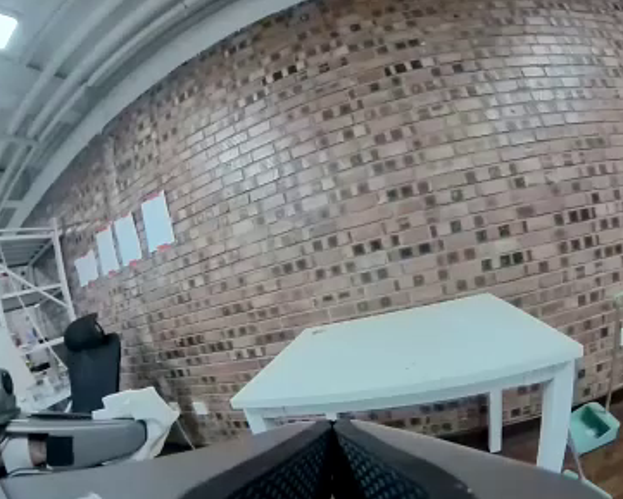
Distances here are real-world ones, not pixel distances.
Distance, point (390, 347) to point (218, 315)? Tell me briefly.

It comes to 96 cm.

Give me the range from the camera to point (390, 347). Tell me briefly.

Maybe 64 cm.

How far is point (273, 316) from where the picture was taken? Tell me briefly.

The camera is 119 cm from point (273, 316).

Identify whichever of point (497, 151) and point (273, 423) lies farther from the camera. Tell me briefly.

Point (497, 151) is the more distant one.

